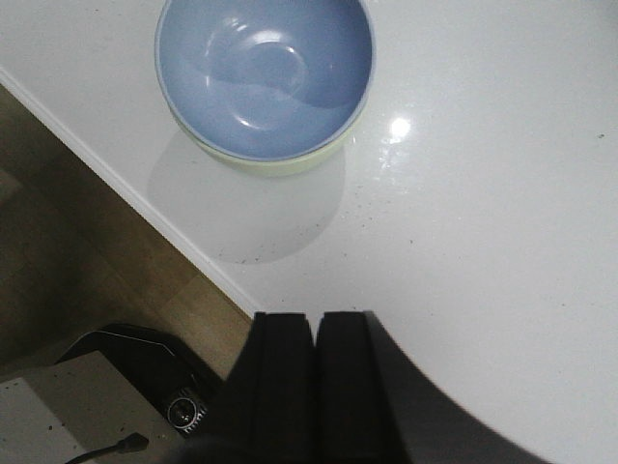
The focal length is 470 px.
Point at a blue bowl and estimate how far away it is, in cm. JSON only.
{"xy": [263, 72], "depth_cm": 35.0}
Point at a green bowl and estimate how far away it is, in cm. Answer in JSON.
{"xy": [281, 164], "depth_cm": 28.9}
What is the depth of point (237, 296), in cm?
32.0
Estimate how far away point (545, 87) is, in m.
0.378
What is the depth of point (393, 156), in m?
0.356
